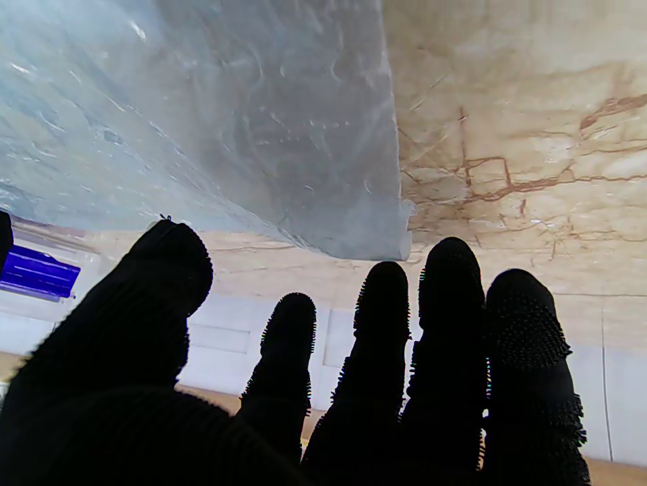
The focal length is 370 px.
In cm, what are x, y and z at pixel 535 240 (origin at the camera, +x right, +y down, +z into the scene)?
(9.4, -0.1, 15.8)

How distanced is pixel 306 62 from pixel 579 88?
6.2 centimetres

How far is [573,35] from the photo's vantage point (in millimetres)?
70

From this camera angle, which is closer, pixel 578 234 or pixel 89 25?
pixel 89 25

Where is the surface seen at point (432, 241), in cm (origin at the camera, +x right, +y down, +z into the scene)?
(5.5, 0.0, 18.2)

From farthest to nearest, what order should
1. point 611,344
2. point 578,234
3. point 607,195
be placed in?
point 611,344, point 578,234, point 607,195

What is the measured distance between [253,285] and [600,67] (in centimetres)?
35.7

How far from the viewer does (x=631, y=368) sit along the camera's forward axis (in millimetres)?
350

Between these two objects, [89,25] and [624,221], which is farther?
[624,221]

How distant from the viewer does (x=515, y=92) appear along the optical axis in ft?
0.283

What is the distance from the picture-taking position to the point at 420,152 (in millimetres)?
116

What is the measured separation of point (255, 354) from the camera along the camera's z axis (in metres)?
0.455

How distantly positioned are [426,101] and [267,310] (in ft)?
1.322

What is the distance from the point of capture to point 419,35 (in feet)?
0.256

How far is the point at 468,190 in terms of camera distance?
13.1 centimetres

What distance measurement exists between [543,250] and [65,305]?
0.614m

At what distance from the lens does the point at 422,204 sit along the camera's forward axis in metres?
0.148

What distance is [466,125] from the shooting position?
100 millimetres

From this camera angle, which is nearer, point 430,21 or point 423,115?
point 430,21

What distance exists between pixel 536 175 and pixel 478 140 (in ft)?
0.086

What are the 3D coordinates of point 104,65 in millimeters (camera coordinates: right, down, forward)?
(-57, -46, 100)

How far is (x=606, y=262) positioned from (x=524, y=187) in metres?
0.082

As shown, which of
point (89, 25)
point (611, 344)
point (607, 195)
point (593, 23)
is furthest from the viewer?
point (611, 344)
